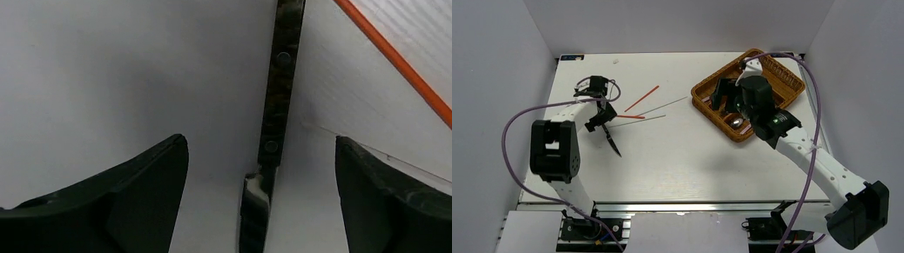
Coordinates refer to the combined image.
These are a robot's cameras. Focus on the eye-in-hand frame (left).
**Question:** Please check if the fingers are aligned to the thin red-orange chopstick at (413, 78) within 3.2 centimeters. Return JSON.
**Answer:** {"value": false}

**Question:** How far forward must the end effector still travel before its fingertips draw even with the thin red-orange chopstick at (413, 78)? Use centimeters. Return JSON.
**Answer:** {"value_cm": 3.5}

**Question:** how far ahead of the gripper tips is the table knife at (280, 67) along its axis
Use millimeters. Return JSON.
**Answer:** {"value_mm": 35}

